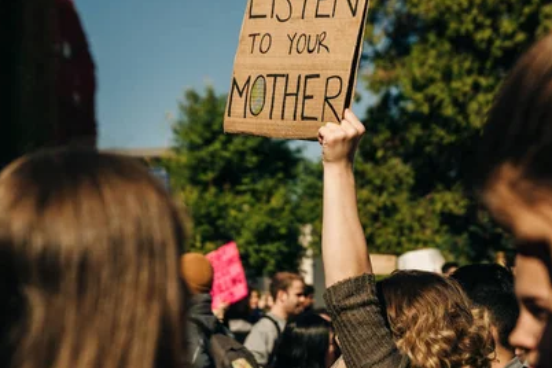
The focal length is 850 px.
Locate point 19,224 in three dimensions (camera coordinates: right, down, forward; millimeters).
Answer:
(-371, 59, 1262)

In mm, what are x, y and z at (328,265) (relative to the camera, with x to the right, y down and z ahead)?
(141, 217, 2266)

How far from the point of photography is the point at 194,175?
31105 mm

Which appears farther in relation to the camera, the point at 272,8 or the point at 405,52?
the point at 405,52

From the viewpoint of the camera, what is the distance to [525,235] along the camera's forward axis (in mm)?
1121

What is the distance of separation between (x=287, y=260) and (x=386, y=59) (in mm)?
9750

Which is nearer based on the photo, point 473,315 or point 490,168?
point 490,168

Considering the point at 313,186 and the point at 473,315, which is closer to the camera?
the point at 473,315

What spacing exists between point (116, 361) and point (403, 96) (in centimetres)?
2147

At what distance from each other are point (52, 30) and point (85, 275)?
56.3 feet

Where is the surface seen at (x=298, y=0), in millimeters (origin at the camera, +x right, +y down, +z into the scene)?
(82, -666, 3094)

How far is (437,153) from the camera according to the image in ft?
70.9

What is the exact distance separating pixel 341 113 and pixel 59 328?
1650 millimetres

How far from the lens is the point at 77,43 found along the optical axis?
23.1 meters

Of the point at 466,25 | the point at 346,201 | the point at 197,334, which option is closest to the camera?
the point at 346,201

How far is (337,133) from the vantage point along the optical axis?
2.54 m

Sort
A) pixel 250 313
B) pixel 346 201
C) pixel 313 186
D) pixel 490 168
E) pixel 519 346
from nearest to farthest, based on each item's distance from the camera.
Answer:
pixel 490 168
pixel 519 346
pixel 346 201
pixel 250 313
pixel 313 186

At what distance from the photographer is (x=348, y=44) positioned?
288 cm

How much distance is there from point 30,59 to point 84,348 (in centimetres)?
1568

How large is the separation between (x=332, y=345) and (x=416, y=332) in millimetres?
1797

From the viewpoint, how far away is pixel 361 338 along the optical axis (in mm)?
2174

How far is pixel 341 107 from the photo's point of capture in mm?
2738

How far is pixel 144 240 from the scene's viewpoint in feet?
4.24
